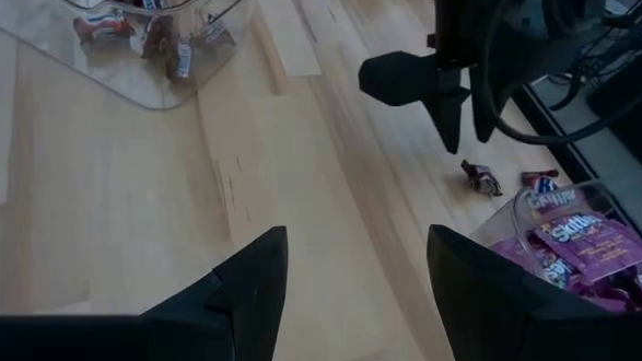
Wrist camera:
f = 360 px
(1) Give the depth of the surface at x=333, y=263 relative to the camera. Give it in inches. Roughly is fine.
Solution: 11 inches
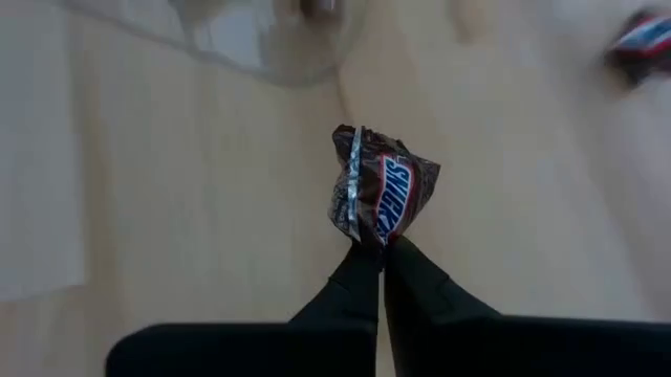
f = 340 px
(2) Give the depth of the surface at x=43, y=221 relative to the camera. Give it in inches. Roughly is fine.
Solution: 6 inches
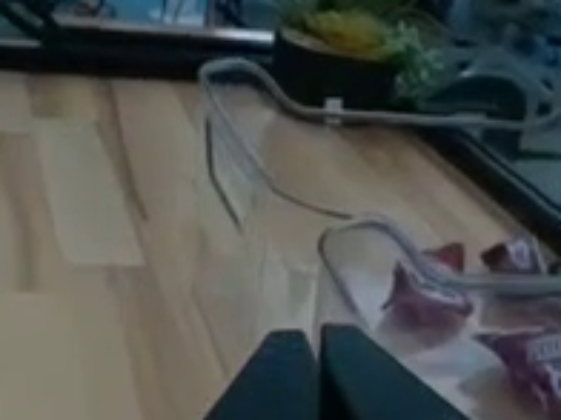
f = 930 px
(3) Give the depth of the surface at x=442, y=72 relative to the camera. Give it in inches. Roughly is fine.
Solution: 29 inches
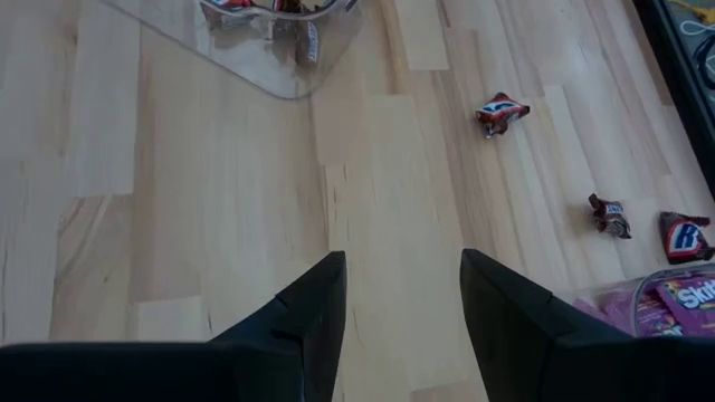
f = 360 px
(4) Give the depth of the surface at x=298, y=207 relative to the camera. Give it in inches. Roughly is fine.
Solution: 11 inches
